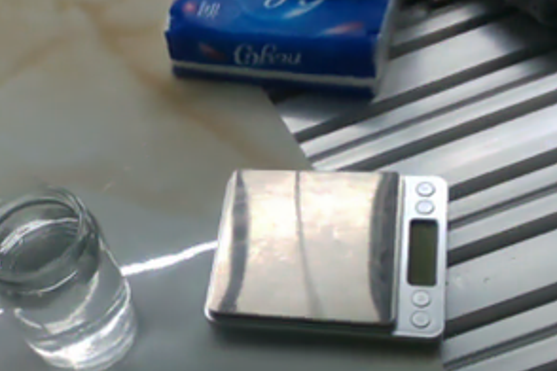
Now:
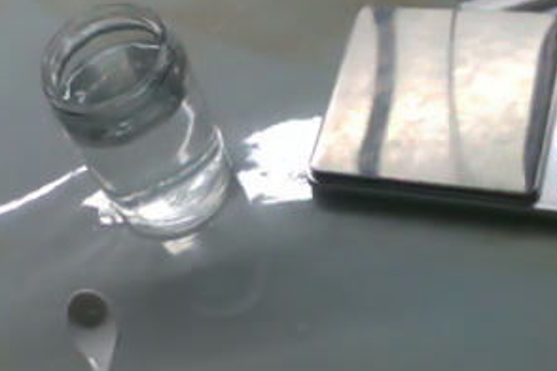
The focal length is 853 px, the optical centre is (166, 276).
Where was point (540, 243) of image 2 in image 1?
[400, 364]
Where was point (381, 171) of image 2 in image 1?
[266, 309]
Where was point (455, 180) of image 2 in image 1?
[327, 315]
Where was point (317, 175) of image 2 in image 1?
[213, 314]
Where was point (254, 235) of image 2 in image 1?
[163, 370]
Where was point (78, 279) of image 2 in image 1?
out of view
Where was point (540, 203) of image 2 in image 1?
[398, 331]
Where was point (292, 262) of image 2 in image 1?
out of view
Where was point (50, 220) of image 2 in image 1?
out of view
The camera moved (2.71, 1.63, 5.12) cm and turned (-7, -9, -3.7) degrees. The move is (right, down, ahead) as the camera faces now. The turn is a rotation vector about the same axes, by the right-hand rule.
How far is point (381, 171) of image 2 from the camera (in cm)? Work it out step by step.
In image 1: (266, 309)
Lens distortion: small
Without the rotation = (266, 309) rotated by (7, 9, 3.7) degrees = (407, 215)
Shift in y = 215 - 171 = 44 px
Pixels from centre = 215 - 276 = -61 px
Depth = (focal length * move down - pixels from centre * move ahead) / shift = (853 * 1.63 - (-61) * 5.12) / 44 = (1390.39 - (-312.32)) / 44 = 1702.71 / 44 = 38.7 cm
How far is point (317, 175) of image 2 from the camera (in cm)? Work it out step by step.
In image 1: (213, 314)
Lens distortion: small
Without the rotation = (213, 314) rotated by (7, 9, 3.7) degrees = (351, 217)
Shift in y = 217 - 175 = 42 px
Pixels from centre = 217 - 276 = -59 px
Depth = (focal length * move down - pixels from centre * move ahead) / shift = (853 * 1.63 - (-59) * 5.12) / 42 = (1390.39 - (-302.08)) / 42 = 1692.47 / 42 = 40.3 cm
